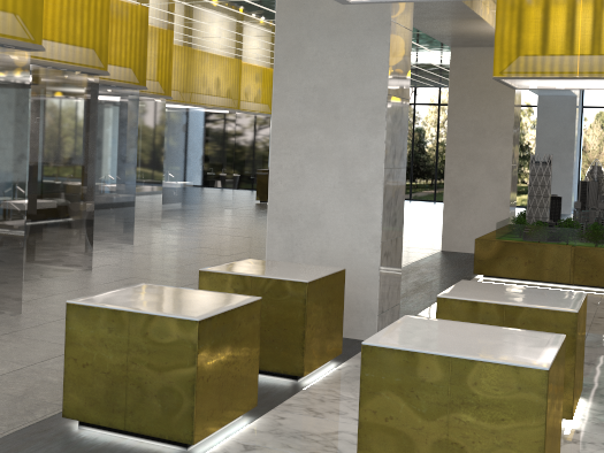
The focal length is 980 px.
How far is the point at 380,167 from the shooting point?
1390 centimetres

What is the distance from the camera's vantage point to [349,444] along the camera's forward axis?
9161 mm

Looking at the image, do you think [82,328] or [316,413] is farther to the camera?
[316,413]

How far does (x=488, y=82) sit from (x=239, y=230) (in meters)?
8.19

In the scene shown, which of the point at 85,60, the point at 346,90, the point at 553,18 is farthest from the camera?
the point at 553,18

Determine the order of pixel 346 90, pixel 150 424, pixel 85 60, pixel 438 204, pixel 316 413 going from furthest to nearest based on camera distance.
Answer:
pixel 438 204 → pixel 85 60 → pixel 346 90 → pixel 316 413 → pixel 150 424

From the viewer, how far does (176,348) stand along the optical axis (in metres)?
8.30

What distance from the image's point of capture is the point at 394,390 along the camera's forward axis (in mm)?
7778

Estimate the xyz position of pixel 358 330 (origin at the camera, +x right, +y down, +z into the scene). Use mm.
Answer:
(704, 1416, 14139)

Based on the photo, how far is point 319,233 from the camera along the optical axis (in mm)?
14217

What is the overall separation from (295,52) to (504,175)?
45.8 feet

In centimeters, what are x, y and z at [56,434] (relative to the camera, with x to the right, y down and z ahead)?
(-214, 184, 852)

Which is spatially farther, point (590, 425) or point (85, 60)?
point (85, 60)

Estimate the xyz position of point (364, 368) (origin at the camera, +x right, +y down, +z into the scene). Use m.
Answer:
(0.43, 1.07, 7.83)

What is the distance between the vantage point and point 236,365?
360 inches

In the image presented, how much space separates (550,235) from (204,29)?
38.3 feet

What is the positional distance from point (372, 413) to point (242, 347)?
1791mm

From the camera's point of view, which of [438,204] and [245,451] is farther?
[438,204]

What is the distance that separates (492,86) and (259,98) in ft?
52.9

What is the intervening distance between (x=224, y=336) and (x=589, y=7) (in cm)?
1424

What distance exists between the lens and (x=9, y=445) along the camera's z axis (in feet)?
26.5

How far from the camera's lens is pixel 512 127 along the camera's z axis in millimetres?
26943

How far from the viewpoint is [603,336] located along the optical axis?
15993 mm
